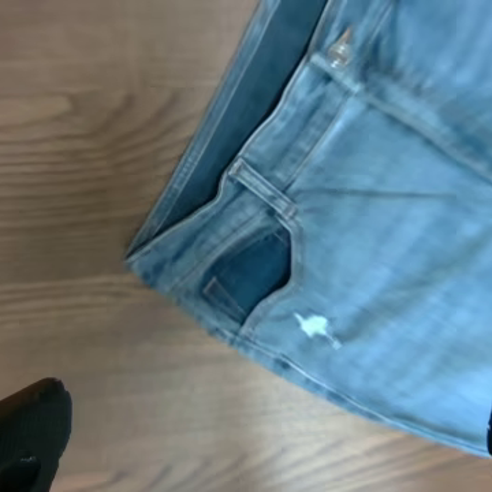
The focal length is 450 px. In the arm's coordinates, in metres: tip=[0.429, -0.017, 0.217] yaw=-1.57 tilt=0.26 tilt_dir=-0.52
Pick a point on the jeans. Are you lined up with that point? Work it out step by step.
Jeans: pixel (438, 241)
Going straight down, the gripper lands at: (238, 221)
Offset right in the image ≈ 0.154 m
Offset up in the image ≈ -0.017 m
Image right, in the arm's axes = (cos(yaw), sin(yaw)) = (cos(-1.57), sin(-1.57)) = (0.001, -1.000)
Image up, in the arm's axes = (-sin(yaw), cos(yaw)) = (1.000, 0.001)
Move = offset right × image right + offset up × image up = 0.154 × (0.001, -1.000) + (-0.017) × (1.000, 0.001) = (-0.017, -0.154) m
Goal = tip + move = (0.429, -0.017) + (-0.017, -0.154) = (0.412, -0.171) m
Length of the move = √((-0.017)² + (-0.154)²) = 0.155 m
Lined up (within 0.02 m)? 0.155 ≥ 0.02, so no
